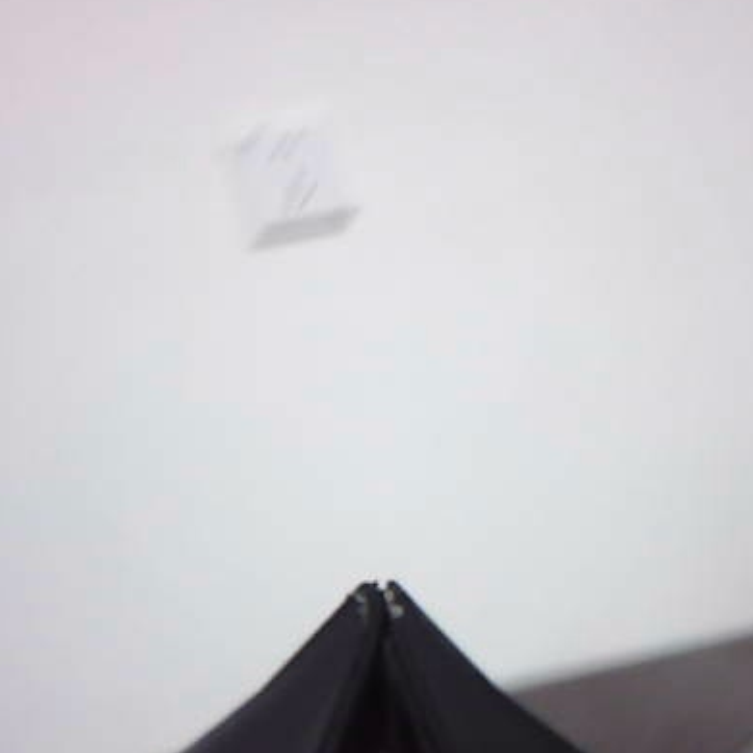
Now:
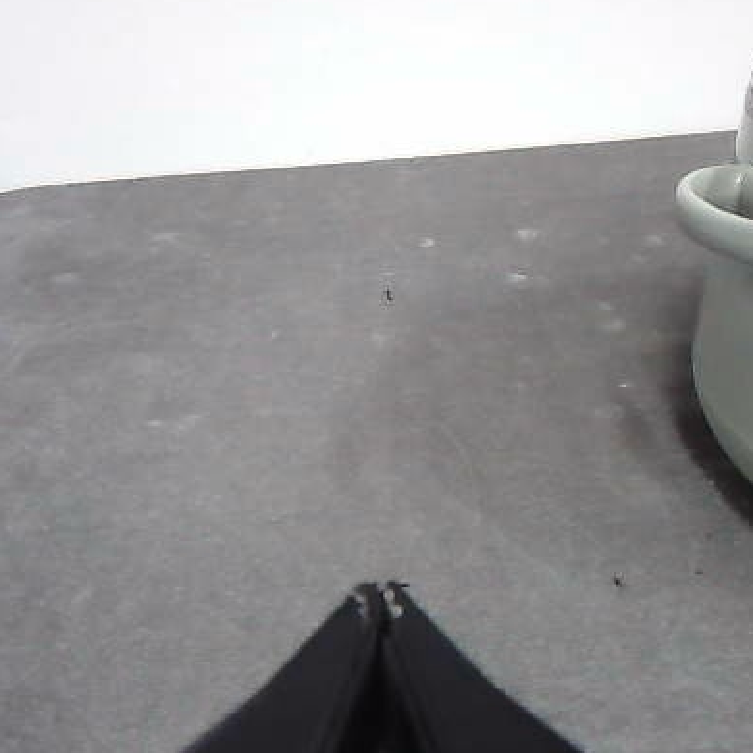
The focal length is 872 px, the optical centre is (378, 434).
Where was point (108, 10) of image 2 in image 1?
[112, 644]
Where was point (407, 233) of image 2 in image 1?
out of view
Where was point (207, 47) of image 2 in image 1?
[199, 657]
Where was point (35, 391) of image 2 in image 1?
out of view
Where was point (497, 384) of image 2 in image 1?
out of view
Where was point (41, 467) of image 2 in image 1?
out of view
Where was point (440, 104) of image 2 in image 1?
hidden
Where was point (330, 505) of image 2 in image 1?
out of view
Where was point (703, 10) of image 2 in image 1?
[609, 563]
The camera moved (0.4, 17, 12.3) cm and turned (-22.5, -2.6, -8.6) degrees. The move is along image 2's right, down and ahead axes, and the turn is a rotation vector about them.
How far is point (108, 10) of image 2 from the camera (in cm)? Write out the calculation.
Same point in image 1: (112, 644)
Lens distortion: small
Corrected for the turn = (112, 644) rotated by (22.5, 2.6, 8.6) degrees = (155, 259)
Parallax in y = 259 - 10 = 249 px
Pixels from centre = 259 - 434 = -175 px
Depth = (focal length × move down - pixels from centre × move ahead) / parallax = (872 × 17 - (-175) × 12.3) / 249 = (14824 - (-2152.5)) / 249 = 16976.5 / 249 = 68.2 cm
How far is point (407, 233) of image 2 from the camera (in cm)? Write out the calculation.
Same point in image 1: out of view, so can't triangulate
Estimated depth ≈ 60.0 cm
